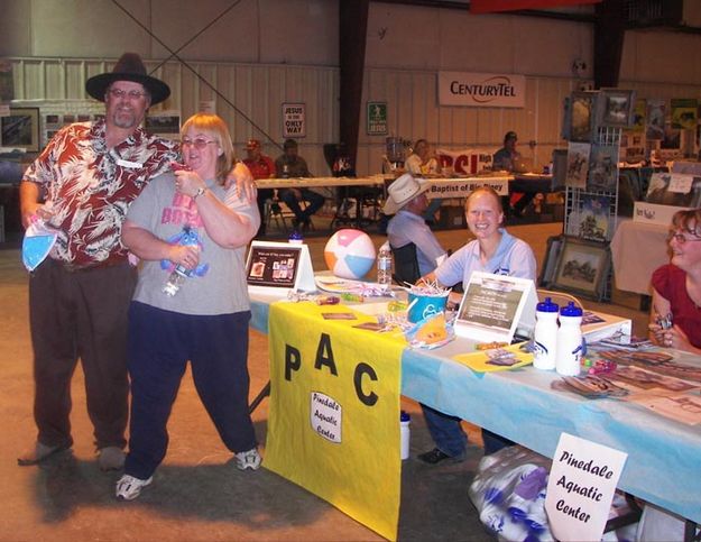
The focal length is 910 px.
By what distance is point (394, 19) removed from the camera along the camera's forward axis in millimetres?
15305

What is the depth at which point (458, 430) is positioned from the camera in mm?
3887

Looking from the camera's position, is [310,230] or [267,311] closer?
[267,311]

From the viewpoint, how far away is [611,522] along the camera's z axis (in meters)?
2.68

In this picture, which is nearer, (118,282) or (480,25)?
(118,282)

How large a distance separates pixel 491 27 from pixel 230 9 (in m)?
5.26

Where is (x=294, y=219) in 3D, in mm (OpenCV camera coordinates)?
(-774, -712, 12594)

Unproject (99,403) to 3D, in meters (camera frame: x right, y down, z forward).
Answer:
(-1.02, 0.54, 3.70)

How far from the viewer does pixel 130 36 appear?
42.7 ft

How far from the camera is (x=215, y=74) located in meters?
13.8

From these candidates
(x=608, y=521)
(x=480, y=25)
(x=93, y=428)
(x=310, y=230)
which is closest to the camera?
(x=608, y=521)

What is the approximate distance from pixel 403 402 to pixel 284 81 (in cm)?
1047

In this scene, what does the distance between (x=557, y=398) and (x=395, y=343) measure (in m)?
0.69

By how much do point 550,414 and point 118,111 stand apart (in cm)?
202

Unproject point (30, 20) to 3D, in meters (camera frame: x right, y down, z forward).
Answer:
(-4.33, -3.39, 12.37)

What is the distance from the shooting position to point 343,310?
3525mm

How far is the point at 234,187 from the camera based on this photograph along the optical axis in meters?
3.36

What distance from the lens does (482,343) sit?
3.03m

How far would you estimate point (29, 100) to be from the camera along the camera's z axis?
1242 centimetres

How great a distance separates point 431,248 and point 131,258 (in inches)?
74.2

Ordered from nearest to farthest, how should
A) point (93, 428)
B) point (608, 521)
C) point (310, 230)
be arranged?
point (608, 521), point (93, 428), point (310, 230)

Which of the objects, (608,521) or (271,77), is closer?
(608,521)

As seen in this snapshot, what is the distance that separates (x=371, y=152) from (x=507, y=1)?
4320mm
